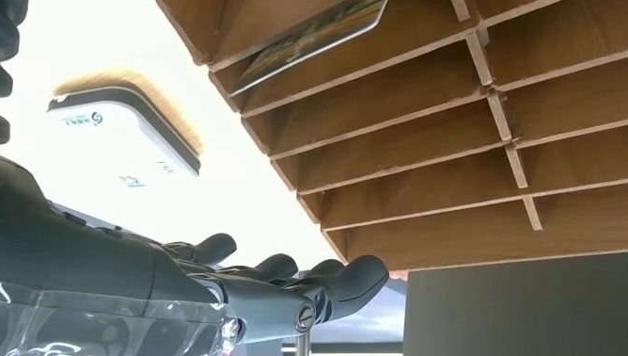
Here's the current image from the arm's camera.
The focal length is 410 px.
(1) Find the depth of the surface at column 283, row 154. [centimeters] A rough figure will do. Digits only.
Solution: 19
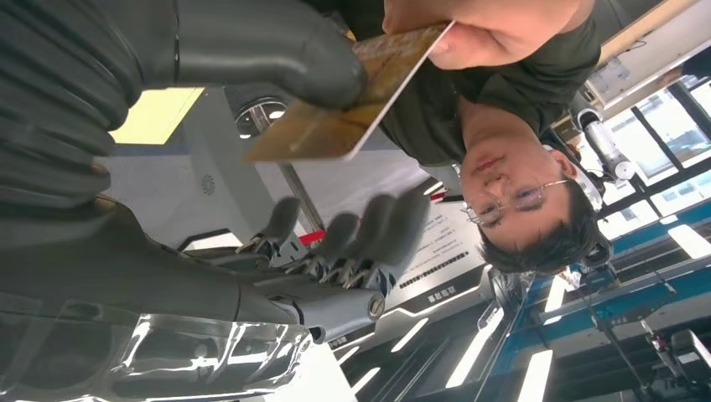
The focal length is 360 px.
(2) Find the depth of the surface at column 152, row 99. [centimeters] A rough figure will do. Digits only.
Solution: 60
